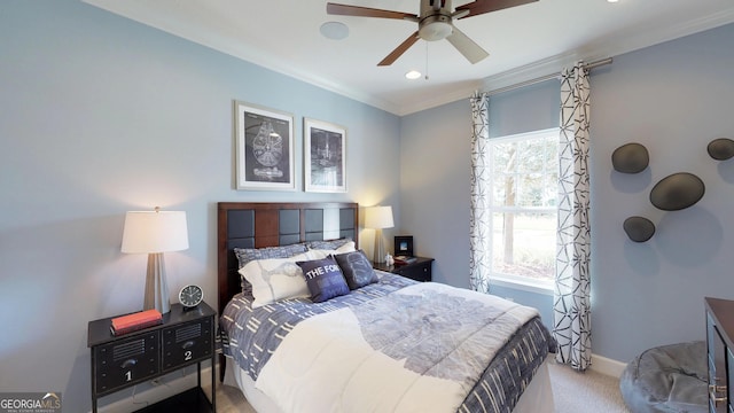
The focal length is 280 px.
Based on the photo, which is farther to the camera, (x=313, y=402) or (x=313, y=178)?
(x=313, y=178)

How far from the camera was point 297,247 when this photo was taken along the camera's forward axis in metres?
2.79

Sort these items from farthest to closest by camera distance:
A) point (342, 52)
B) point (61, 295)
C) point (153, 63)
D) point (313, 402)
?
1. point (342, 52)
2. point (153, 63)
3. point (61, 295)
4. point (313, 402)

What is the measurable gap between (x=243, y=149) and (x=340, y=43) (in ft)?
4.22

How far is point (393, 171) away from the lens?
13.7ft

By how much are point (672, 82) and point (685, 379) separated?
7.36ft

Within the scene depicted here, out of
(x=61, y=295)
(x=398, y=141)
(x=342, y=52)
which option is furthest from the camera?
(x=398, y=141)

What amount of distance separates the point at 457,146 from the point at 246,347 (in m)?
3.12

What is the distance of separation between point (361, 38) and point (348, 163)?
1456 millimetres

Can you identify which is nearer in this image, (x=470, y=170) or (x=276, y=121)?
(x=276, y=121)

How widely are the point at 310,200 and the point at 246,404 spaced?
188 centimetres

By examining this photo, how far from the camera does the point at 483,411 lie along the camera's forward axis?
115 cm

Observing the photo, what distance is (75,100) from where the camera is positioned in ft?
6.04

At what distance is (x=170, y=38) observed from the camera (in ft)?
7.26

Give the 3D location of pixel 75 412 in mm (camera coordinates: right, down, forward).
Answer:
(-1906, 1344, 1847)

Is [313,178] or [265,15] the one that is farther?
[313,178]

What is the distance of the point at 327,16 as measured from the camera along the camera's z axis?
7.06 ft

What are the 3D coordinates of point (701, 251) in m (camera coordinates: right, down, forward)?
(2.59, 0.35, 2.19)

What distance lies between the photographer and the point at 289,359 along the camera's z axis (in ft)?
5.18

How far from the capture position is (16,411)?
1.65 m

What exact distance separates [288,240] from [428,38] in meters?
2.15

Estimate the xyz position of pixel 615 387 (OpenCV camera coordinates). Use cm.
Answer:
(208, 151, 236)

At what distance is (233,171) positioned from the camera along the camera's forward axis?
2.56 m
